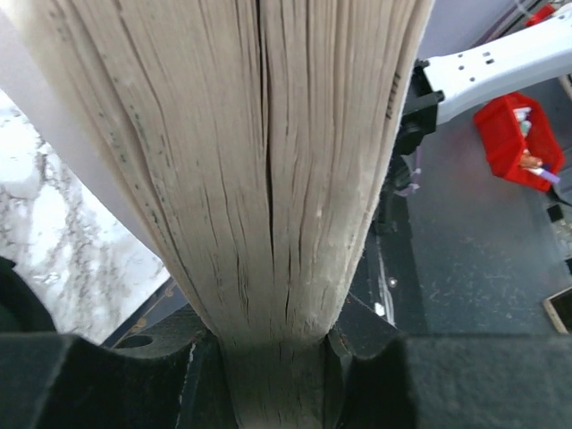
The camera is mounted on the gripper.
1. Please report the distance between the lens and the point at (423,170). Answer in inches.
approximately 24.1 inches
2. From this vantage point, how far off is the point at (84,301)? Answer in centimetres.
approximately 31.8 centimetres
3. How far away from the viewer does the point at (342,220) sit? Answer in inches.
approximately 2.5 inches
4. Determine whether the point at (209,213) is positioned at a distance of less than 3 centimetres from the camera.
no
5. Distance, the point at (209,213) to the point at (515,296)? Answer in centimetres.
approximately 64.8 centimetres
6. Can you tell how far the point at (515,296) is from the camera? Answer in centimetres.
approximately 58.2 centimetres
